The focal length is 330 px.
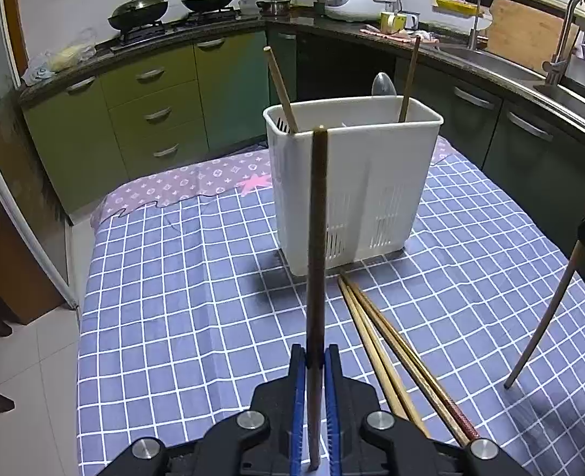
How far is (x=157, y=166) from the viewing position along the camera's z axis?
173.6cm

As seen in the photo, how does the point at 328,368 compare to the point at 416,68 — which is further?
the point at 416,68

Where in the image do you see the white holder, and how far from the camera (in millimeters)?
(360, 195), 286 millimeters

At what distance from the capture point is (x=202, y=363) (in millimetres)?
273

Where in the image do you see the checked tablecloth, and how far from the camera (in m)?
(164, 309), 0.318 m

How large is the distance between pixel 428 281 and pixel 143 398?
0.304m

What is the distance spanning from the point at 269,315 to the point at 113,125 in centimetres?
156.8

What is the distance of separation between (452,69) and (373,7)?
0.778 metres

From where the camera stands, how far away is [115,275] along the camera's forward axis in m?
0.354

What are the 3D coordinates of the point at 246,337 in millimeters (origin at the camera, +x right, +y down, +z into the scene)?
(-42, 89, 293)

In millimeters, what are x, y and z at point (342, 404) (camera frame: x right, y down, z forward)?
(14, 46, 84)

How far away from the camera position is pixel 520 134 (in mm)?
710

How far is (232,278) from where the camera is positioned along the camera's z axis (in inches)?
13.53

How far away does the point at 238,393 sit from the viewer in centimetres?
25.3

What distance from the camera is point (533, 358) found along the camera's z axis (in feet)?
0.829

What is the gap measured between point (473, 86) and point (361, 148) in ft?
2.576

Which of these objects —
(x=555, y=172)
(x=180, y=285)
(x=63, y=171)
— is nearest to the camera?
(x=180, y=285)

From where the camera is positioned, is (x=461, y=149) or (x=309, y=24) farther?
(x=309, y=24)

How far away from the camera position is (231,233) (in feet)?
1.291

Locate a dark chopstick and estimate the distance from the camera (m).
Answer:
[317, 265], 0.113 m
